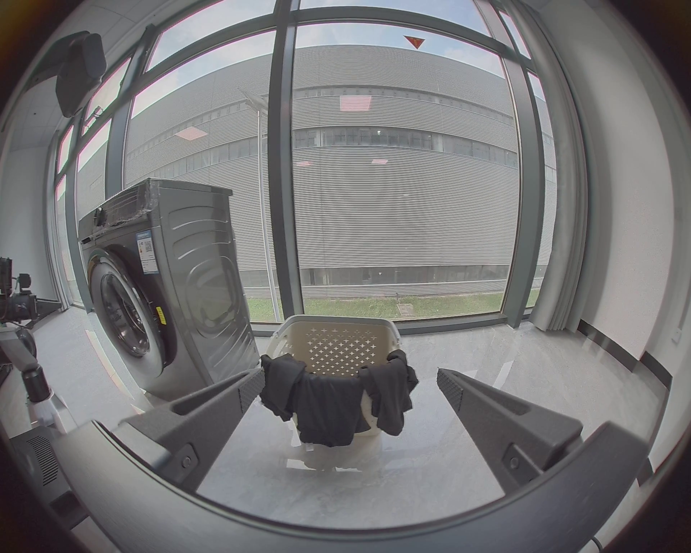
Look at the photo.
quick q: the spot at column 449, row 261 under 60 inches from the cam? Reply YES or NO. Answer: YES
Camera distance of the spot at column 511, row 286 (inches)? Answer: 40.9 inches
Tell me if the spot at column 366, row 240 is beyond 65 inches from the camera. Reply YES or NO. Answer: NO
